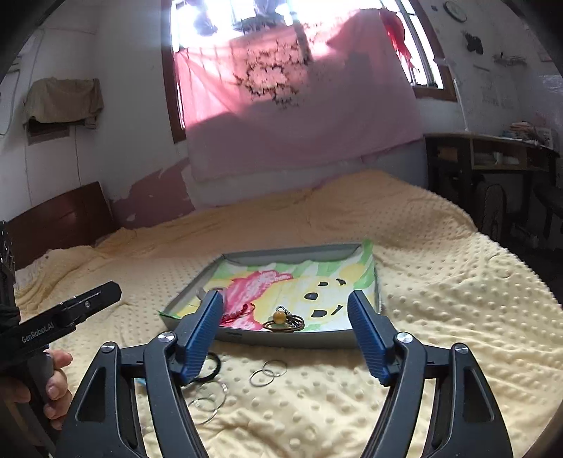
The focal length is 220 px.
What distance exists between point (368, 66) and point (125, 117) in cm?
164.7

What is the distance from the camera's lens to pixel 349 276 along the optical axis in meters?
0.37

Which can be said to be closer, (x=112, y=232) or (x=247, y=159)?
(x=247, y=159)

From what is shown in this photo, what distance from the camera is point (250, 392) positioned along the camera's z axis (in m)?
0.19

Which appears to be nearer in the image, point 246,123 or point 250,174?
point 246,123

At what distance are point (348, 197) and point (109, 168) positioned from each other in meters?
1.77

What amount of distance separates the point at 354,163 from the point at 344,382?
3.512 ft

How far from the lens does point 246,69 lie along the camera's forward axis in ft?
3.08

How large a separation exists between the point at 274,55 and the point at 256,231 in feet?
3.26

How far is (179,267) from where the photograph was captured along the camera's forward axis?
0.56m

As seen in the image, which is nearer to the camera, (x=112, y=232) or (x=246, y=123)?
(x=246, y=123)

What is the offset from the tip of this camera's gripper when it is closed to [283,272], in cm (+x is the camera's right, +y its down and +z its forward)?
(0.0, 3.6, 31.3)

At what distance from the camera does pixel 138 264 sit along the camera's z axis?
25.71 inches

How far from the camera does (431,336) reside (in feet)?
0.64

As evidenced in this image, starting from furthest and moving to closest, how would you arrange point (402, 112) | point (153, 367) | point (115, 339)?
1. point (402, 112)
2. point (115, 339)
3. point (153, 367)

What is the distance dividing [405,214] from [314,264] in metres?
0.30

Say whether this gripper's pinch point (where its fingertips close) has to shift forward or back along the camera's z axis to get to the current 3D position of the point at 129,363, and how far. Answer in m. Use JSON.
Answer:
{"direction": "back", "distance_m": 0.073}

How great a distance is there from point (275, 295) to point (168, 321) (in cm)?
19.7

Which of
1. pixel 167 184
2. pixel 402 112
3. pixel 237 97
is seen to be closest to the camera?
pixel 402 112

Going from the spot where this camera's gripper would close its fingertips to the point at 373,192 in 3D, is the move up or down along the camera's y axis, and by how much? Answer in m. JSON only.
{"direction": "up", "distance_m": 0.198}

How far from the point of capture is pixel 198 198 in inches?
50.37

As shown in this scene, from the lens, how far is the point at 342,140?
1.00 metres

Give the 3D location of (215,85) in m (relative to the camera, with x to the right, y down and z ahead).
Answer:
(-0.396, -0.890, 0.996)

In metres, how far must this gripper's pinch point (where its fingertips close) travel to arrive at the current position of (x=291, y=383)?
0.13

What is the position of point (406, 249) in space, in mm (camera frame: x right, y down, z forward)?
(283, 27, 438)

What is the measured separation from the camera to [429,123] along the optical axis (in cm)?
88.4

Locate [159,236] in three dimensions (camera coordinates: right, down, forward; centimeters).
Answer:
(-72.0, -0.7, 111.3)
